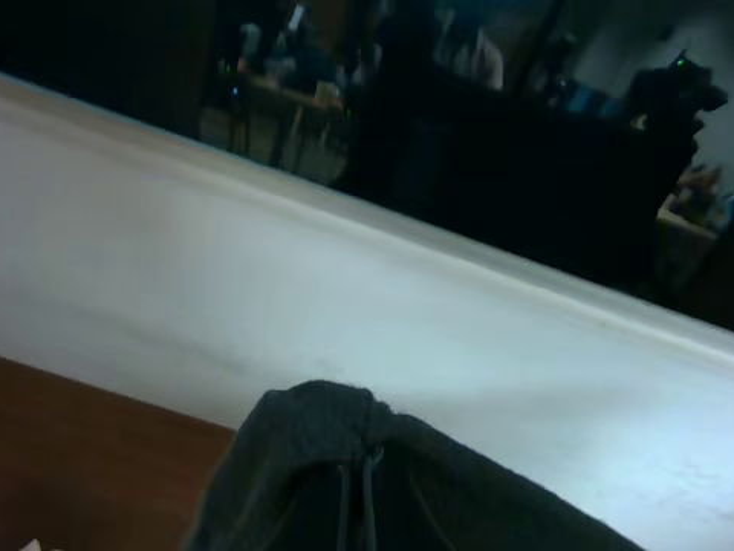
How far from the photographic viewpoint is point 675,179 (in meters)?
0.549

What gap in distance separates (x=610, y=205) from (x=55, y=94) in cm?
62.7

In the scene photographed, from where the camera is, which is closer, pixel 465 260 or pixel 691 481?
pixel 465 260

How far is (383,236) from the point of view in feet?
1.840

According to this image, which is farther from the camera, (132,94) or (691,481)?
(691,481)

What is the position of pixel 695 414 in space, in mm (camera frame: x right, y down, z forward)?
(433, 183, 651)

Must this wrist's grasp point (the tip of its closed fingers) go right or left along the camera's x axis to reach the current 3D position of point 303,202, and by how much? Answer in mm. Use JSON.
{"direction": "left", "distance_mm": 69}

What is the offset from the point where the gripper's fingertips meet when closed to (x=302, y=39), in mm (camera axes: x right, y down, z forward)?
(-66, -278, 417)

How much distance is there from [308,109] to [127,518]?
0.519 metres

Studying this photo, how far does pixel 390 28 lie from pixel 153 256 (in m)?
0.375

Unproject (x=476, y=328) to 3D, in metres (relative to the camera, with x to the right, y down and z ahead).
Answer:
(0.135, 0.065, 0.614)

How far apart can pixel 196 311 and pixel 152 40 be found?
12.48 inches

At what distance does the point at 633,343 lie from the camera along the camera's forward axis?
1.984 feet

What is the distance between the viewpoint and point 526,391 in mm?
658

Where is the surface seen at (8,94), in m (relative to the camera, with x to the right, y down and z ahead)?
(-0.380, -0.192, 0.518)

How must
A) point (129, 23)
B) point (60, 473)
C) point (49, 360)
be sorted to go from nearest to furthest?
1. point (129, 23)
2. point (60, 473)
3. point (49, 360)

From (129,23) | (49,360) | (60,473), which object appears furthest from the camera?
(49,360)

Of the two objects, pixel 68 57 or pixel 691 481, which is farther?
pixel 691 481

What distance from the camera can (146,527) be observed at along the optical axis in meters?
0.579

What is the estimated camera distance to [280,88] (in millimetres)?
538

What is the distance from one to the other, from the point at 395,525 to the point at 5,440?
72.8 centimetres

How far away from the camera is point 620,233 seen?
587 mm

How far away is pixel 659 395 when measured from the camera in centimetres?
64.0

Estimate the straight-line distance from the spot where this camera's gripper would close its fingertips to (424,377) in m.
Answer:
0.580

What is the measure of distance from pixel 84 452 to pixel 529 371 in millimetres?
581

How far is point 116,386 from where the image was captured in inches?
28.10

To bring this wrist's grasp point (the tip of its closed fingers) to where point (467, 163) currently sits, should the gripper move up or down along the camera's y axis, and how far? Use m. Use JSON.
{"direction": "up", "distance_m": 0.161}
